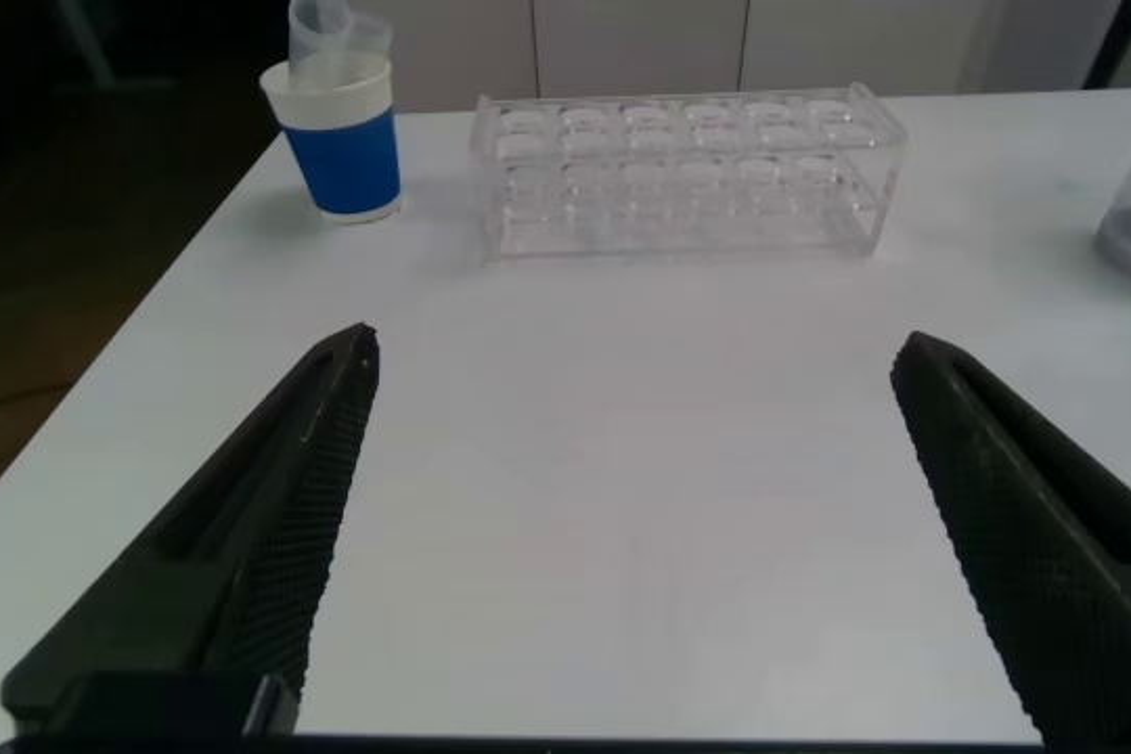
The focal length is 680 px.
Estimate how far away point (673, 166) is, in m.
0.381
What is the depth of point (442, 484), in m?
0.287
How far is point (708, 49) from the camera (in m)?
1.288
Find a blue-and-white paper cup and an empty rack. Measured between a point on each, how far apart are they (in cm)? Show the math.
Blue-and-white paper cup: pixel (344, 137), depth ≈ 40.9 cm
Empty rack: pixel (683, 172), depth ≈ 38.3 cm
Offset in the image plane ≈ 20.4 cm
Depth offset = 40.9 − 38.3 = 2.6 cm
Straight-line distance = √(offset in the image plane² + depth offset²) = √(20.4² + 2.6²) = 20.6 cm
